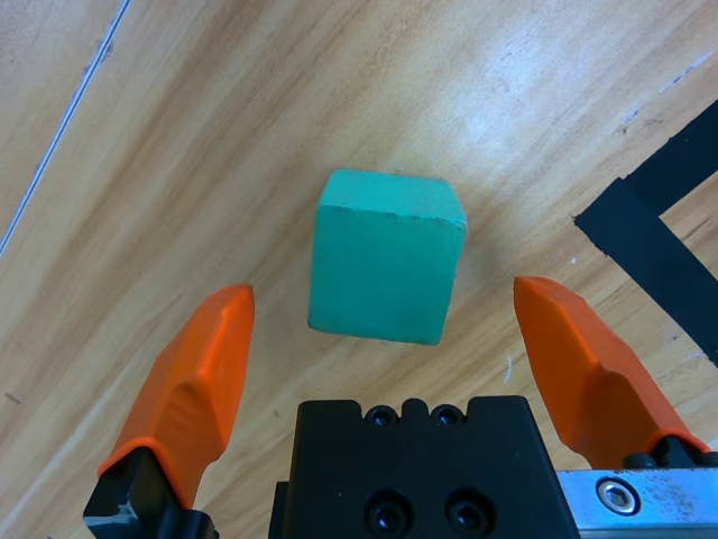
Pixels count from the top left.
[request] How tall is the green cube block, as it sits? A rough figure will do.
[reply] About 4 centimetres.
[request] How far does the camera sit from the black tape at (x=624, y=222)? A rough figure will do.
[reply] About 15 centimetres.
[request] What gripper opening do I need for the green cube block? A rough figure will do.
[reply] About 4 centimetres.
